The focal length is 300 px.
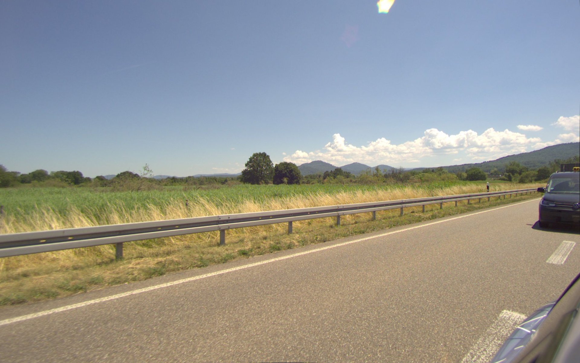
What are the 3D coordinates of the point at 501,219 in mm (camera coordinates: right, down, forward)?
(7967, 1467, 11115)

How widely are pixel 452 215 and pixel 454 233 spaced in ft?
15.5

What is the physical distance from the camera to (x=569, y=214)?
340 inches

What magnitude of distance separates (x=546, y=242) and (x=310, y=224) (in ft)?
18.6

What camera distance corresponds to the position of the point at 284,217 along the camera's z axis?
7.47 m

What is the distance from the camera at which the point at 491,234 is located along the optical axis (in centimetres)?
811

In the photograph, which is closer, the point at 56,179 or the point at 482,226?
the point at 482,226

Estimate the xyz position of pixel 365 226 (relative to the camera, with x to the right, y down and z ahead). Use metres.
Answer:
(2.43, 1.41, 9.15)

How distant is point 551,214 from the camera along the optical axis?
9.21m

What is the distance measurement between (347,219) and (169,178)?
2352 inches

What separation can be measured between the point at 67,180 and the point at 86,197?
12655 mm

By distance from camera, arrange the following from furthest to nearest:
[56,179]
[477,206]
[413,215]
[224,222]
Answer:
[56,179]
[477,206]
[413,215]
[224,222]

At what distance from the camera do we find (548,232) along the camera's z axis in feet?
27.6

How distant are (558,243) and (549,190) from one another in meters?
4.01

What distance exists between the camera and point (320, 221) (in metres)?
10.9

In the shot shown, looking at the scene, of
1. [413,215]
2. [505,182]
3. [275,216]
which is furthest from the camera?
[505,182]

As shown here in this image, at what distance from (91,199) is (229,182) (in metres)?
41.2

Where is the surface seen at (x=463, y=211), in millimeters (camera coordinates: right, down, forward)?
(8001, 1469, 13539)

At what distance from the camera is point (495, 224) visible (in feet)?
32.7

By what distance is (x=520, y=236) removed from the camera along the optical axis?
7.77 m

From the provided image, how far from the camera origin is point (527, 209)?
1475 cm

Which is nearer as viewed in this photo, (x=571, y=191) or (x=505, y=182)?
(x=571, y=191)

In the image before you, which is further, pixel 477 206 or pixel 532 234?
pixel 477 206
